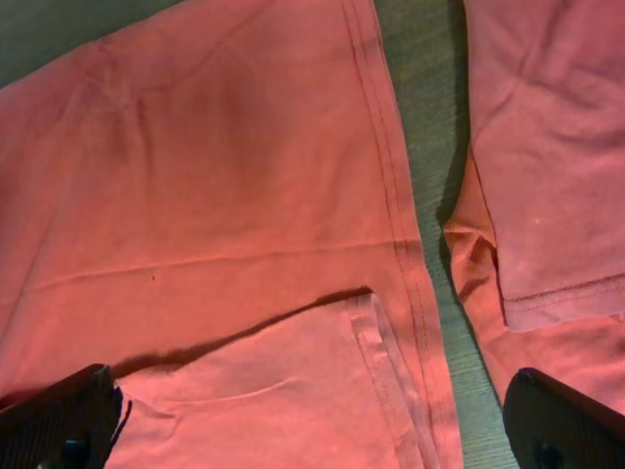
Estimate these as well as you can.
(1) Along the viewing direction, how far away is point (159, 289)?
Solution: 10.5 inches.
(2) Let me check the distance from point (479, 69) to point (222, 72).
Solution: 5.6 inches.
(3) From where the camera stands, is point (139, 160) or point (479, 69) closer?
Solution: Point (479, 69).
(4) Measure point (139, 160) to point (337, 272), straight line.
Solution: 5.6 inches.
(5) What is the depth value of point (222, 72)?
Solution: 9.8 inches.
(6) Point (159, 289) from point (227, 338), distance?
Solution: 2.1 inches.
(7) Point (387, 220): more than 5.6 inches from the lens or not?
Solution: Yes.
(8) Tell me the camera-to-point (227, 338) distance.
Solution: 10.3 inches.
